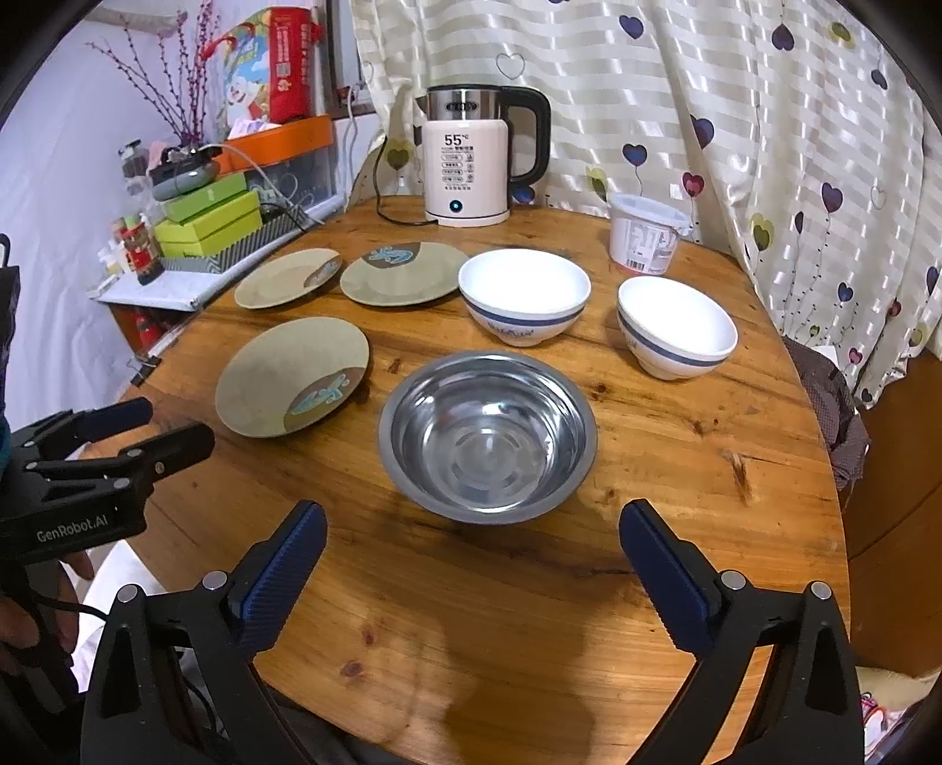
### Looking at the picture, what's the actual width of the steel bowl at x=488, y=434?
12.9 centimetres

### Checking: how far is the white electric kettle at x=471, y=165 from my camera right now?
45.8 centimetres

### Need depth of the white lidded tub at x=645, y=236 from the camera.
38.5 centimetres

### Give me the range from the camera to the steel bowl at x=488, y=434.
25.3 centimetres

